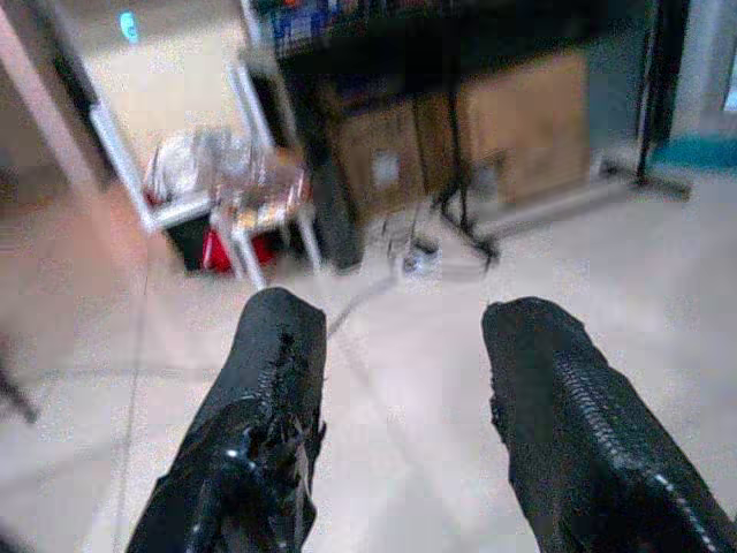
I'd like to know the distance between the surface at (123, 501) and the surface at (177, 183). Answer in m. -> 0.990 metres
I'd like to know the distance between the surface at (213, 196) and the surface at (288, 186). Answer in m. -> 0.220 metres
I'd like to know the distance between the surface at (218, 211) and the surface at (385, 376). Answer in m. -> 0.702 metres
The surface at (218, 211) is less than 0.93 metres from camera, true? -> No
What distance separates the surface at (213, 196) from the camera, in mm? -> 1317 millimetres
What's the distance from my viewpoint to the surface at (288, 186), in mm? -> 1288 millimetres
